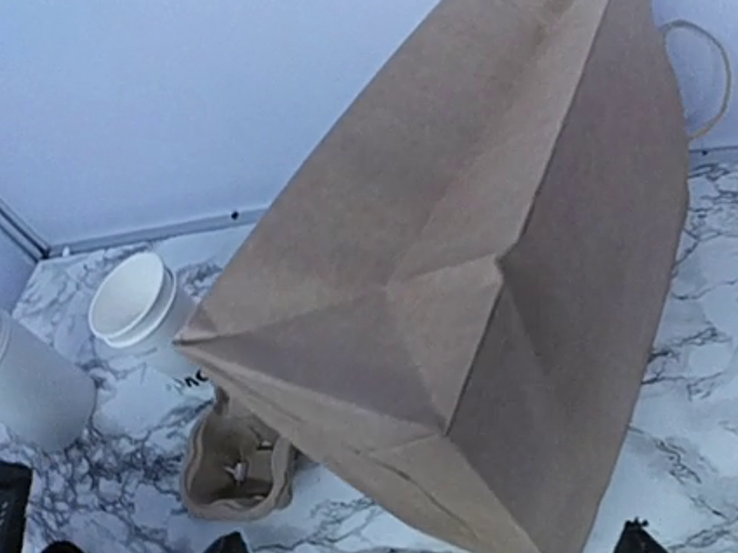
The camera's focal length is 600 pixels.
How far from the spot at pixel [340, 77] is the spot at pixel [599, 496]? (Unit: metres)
0.419
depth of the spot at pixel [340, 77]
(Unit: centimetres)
54.2
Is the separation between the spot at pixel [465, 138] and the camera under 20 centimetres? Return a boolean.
false
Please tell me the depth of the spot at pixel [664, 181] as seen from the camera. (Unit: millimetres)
335
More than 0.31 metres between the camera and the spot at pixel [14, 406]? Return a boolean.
true
